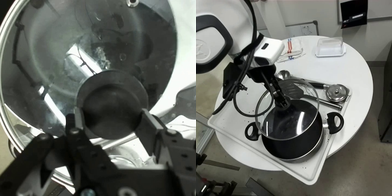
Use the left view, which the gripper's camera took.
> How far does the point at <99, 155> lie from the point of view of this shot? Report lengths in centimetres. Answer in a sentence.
The point at <99, 155> is at a depth of 9.7 centimetres.
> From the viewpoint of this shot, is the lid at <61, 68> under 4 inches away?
No.
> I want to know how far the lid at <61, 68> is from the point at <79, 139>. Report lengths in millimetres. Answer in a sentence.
From the lid at <61, 68> to the point at <79, 139> it is 149 millimetres.
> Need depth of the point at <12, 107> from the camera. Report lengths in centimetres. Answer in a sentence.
Seen from the camera, the point at <12, 107> lies at a depth of 25.3 centimetres.
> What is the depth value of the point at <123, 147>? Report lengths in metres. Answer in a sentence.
The estimated depth of the point at <123, 147> from the camera is 0.457 metres.
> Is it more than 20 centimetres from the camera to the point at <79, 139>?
No.
